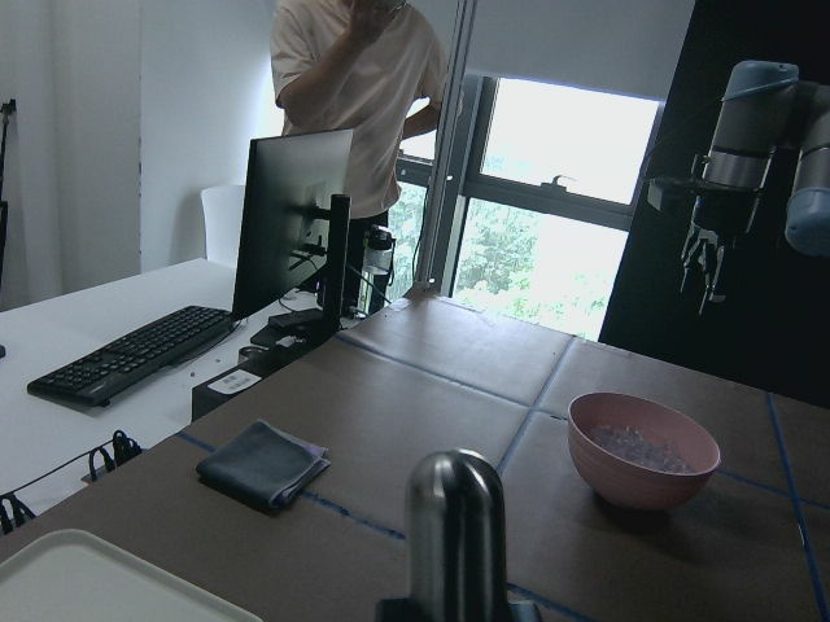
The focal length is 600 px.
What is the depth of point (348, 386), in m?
0.999
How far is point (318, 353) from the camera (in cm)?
109.6
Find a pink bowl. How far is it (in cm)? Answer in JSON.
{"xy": [610, 424], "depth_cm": 90.0}
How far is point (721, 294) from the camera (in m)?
0.786
